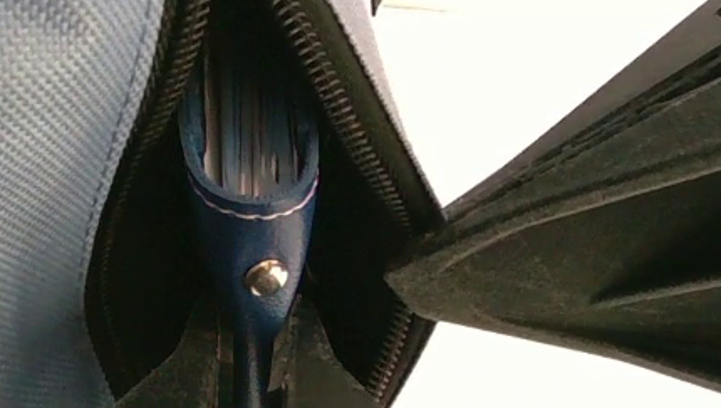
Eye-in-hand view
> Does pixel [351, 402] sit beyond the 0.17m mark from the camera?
no
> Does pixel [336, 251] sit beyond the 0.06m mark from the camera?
yes
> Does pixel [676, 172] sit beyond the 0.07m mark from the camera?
yes
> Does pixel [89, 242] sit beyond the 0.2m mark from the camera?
no
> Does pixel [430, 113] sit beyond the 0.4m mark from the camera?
yes
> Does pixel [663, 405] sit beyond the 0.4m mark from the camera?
yes
